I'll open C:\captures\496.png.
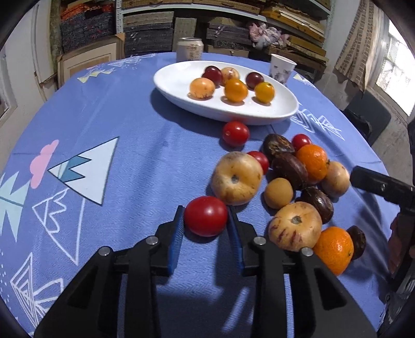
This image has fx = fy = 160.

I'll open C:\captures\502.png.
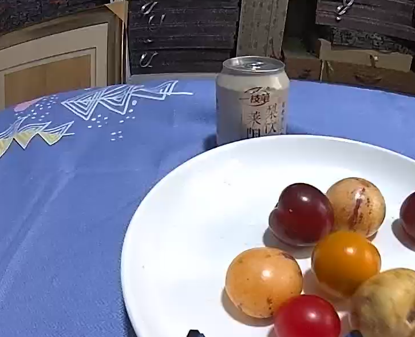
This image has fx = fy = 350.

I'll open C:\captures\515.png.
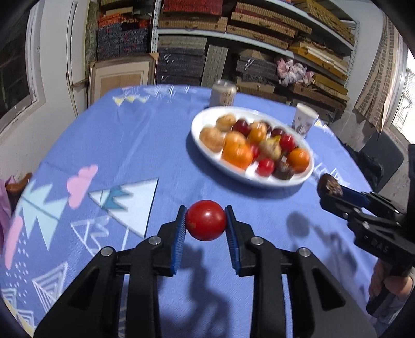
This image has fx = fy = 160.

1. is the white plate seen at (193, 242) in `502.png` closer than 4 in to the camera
Nope
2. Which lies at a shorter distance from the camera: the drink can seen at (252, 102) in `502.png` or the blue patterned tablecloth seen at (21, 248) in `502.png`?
blue patterned tablecloth
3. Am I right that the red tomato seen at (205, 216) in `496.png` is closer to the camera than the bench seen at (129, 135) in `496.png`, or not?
Yep
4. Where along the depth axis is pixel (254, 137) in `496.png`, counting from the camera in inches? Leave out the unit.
8
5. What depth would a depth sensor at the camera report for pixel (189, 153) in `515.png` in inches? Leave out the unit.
11
